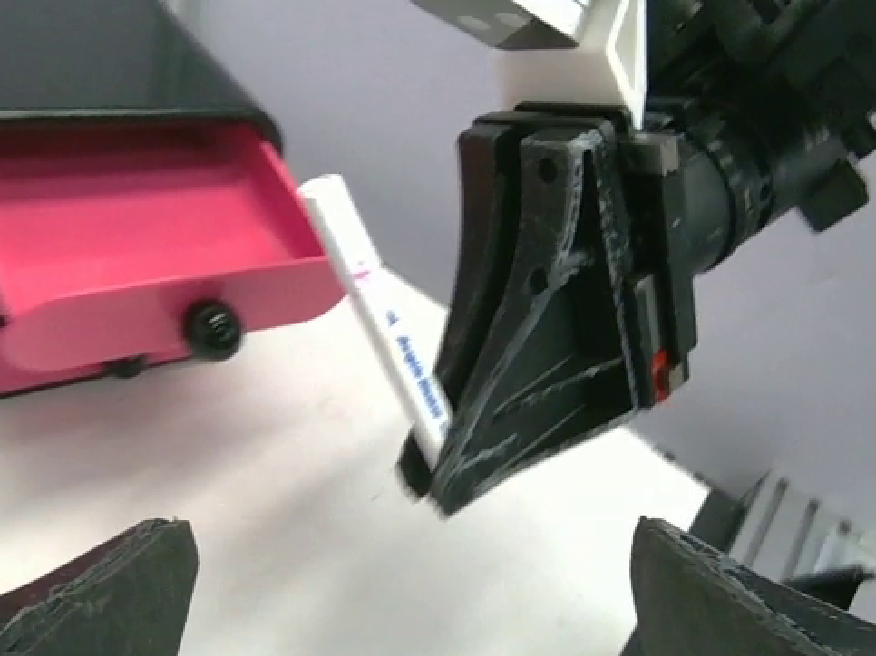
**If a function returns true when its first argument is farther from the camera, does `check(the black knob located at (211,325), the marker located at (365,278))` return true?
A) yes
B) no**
A

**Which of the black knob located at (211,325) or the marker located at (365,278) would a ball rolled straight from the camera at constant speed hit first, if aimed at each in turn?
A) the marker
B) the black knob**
A

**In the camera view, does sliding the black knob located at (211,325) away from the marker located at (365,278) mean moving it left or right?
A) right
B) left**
B

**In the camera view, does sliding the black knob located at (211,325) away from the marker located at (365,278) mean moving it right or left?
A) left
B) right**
A

